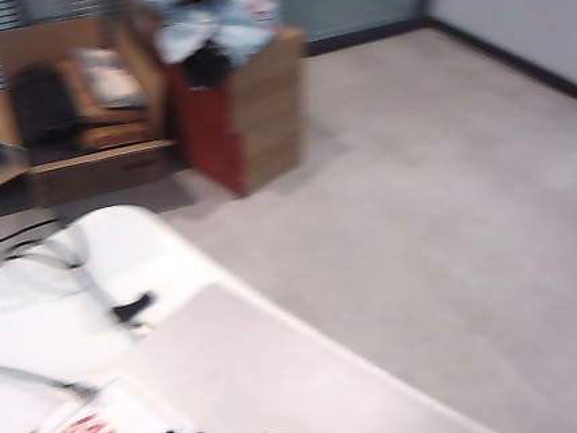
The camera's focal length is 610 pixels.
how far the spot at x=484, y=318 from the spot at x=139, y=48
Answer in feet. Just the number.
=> 4.4
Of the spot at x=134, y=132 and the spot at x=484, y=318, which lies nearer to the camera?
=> spot at x=484, y=318
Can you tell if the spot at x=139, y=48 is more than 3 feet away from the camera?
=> yes
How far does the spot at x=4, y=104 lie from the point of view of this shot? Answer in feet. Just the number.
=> 6.9
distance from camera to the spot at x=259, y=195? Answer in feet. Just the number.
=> 6.3
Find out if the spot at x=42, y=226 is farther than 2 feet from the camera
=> yes
